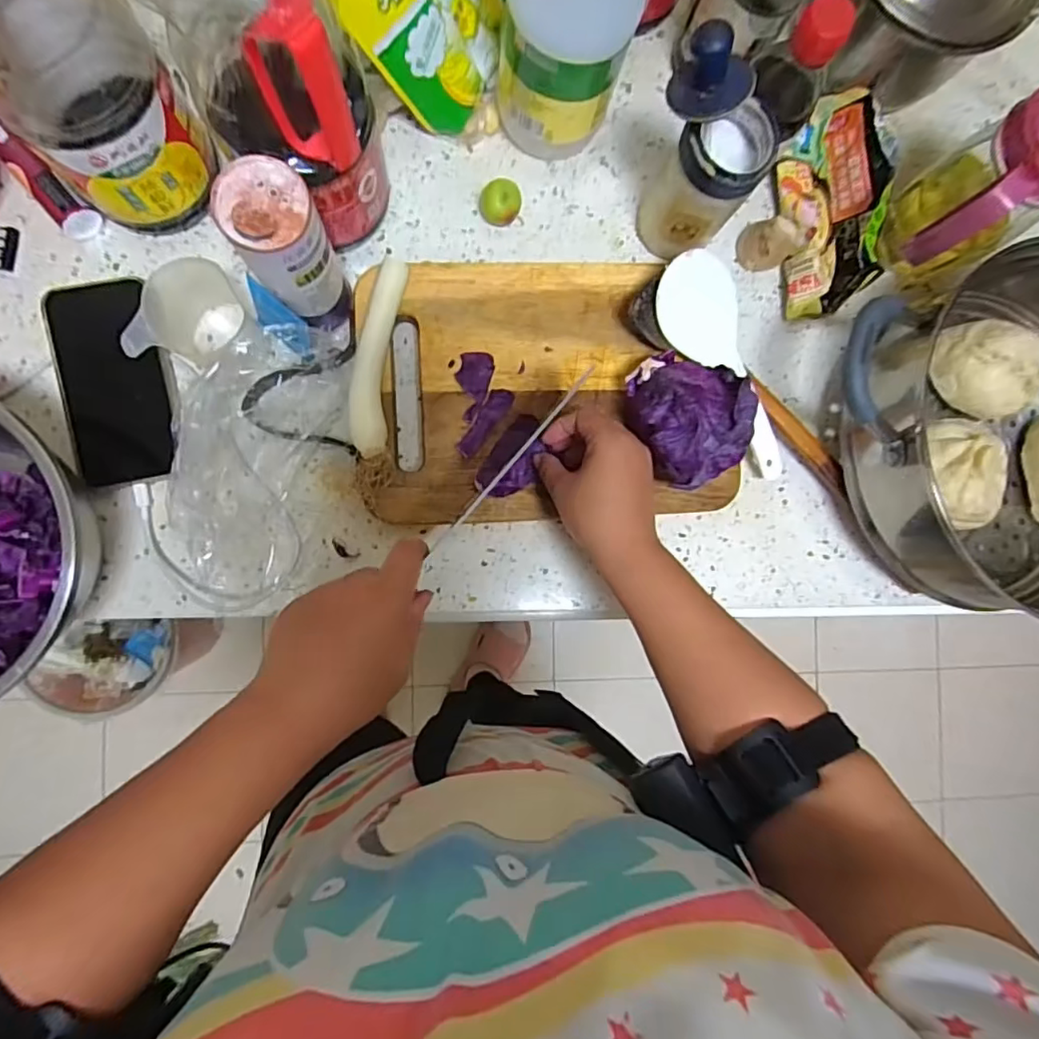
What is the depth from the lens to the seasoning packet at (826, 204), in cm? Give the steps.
Opposite edges: (821, 99), (838, 310)
Physical span across the view ~ 17.6 cm
Span in pixels = sqrt((838 - 821)**2 + (310 - 99)**2) = 212 px
Focal length ~ 580 px
Distance from the camera = focal length * physical span / span in pixels = 580 * 17.6 / 212 = 48.2 cm
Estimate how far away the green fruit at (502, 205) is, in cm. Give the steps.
Opposite edges: (500, 177), (499, 227)
Physical span across the view ~ 3.9 cm
Span in pixels = sqrt((500 - 499)**2 + (227 - 177)**2) = 50 px
Distance from the camera = focal length * physical span / span in pixels = 580 * 3.9 / 50 = 45.2 cm
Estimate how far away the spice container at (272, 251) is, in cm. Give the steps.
Opposite edges: (230, 162), (344, 321)
Physical span across the view ~ 13.2 cm
Span in pixels = sqrt((344 - 230)**2 + (321 - 162)**2) = 196 px
Distance from the camera = focal length * physical span / span in pixels = 580 * 13.2 / 196 = 39.1 cm
